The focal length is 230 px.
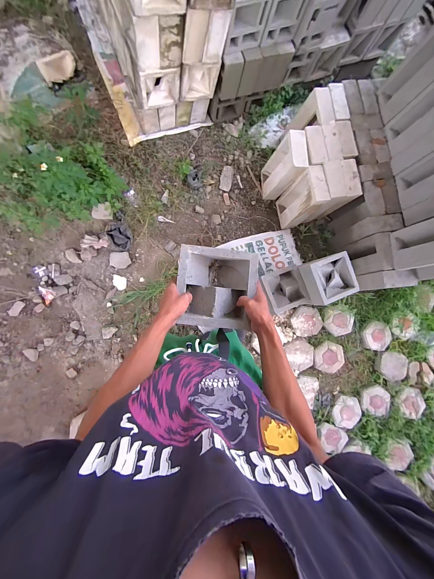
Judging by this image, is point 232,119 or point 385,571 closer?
point 385,571

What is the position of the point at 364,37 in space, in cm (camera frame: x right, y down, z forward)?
(83.1, -142.2, 128.5)

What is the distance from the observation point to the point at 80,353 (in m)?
1.42

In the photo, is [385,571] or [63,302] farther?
[63,302]

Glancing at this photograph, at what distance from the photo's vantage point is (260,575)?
14.0cm

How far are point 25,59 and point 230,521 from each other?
2207 mm

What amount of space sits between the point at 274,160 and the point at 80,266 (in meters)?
1.36

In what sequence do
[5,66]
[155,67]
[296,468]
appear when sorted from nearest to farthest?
[296,468]
[155,67]
[5,66]

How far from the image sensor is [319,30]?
1137 mm

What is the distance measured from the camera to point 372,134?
4.016 feet

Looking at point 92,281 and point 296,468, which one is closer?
point 296,468

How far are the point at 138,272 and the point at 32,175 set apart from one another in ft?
2.33

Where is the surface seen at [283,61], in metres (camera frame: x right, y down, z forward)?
(0.350, -1.204, 1.203)

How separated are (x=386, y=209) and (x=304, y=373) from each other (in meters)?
1.05

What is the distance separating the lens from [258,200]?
60.45 inches

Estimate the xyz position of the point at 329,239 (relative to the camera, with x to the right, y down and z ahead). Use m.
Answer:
(0.738, -0.325, 1.492)

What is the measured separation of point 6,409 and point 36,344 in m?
0.40

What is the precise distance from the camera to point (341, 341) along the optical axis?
1489mm

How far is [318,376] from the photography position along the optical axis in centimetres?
146.4

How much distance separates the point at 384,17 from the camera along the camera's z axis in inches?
47.49

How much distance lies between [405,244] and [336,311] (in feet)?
1.71

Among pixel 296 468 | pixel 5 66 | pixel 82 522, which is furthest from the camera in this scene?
pixel 5 66

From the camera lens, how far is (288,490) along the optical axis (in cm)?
20.4
